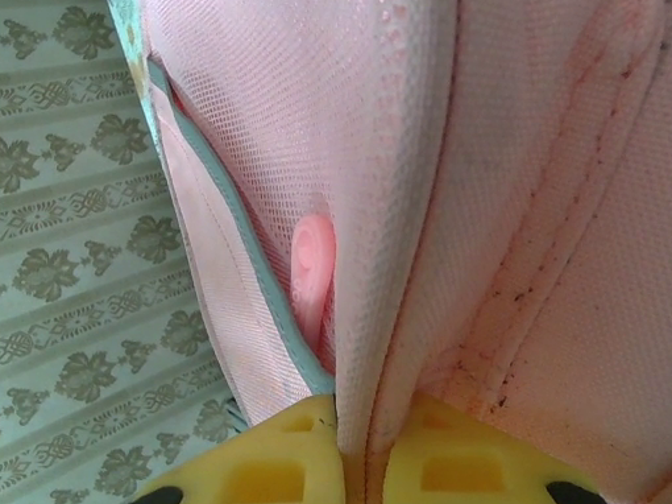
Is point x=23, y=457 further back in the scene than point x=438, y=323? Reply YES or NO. YES
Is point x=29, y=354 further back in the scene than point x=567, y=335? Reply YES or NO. YES
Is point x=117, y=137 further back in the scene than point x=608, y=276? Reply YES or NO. YES
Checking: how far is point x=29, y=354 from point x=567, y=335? About 27.4 inches
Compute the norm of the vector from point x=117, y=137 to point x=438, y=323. About 27.7 inches
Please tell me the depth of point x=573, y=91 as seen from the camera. About 2.8 inches
